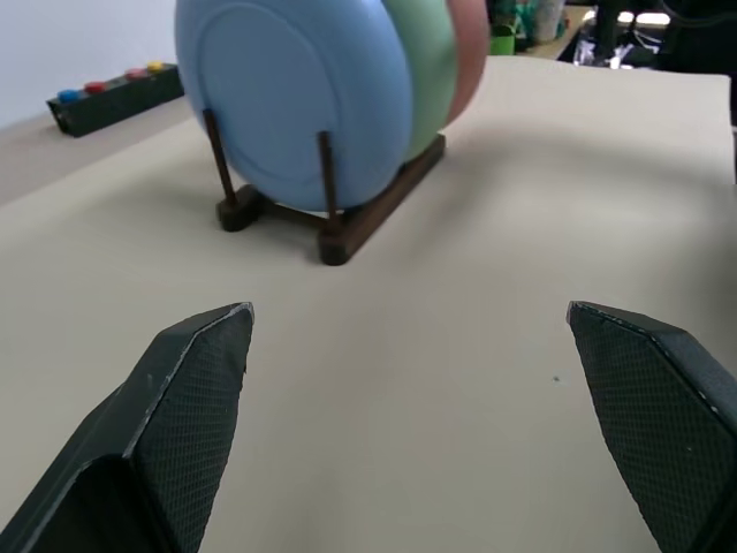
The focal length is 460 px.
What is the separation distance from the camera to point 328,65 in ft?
0.818

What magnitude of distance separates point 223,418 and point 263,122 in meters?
0.254

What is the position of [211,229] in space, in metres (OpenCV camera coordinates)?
(-0.129, -0.040, 0.367)

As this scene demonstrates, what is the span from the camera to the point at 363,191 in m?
0.307

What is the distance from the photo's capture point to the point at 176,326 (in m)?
0.078

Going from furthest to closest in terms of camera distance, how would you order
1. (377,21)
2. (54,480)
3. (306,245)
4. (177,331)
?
(306,245), (377,21), (177,331), (54,480)

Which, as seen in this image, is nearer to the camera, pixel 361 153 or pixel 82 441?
pixel 82 441

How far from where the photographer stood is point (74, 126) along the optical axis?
0.541 meters

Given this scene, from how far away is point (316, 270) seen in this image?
0.321 meters

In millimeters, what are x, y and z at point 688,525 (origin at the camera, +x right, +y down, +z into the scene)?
(45, 35, 64)

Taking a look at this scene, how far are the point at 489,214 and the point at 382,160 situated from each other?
12.1 cm

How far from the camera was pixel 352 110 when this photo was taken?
0.860 feet

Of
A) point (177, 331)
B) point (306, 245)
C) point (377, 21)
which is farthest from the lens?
point (306, 245)

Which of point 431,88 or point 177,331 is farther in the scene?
point 431,88

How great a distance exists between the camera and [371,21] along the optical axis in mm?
241

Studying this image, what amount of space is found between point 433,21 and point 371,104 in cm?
7.9

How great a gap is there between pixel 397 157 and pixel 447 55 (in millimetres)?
80

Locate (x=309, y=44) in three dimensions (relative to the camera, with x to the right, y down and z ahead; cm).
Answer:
(-3.3, -12.8, 24.6)

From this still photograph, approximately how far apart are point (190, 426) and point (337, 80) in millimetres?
228

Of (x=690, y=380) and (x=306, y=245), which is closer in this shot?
(x=690, y=380)

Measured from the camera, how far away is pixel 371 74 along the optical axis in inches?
9.82

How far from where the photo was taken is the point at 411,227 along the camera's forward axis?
357 mm

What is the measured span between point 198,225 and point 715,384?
368mm
